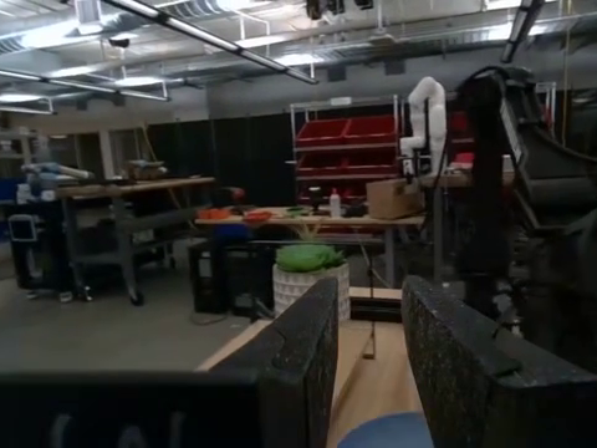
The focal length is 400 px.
<question>What depth does the camera see the point at (585, 309) at?</question>
<answer>0.31 metres</answer>
<question>I want to know how far the point at (15, 325) is from the camera.</question>
<answer>3.24 metres</answer>
<question>Depth of the point at (52, 316) from the viewer?</question>
<answer>3.36 metres</answer>
<question>More than 9 metres between the camera and the point at (269, 121)? (yes/no)</question>
<answer>no</answer>
<question>Estimate the distance from the camera to the point at (422, 28).</question>
<answer>4.12 metres</answer>
<question>dist the point at (422, 28) to the point at (366, 71)?</question>
<answer>0.90 metres</answer>
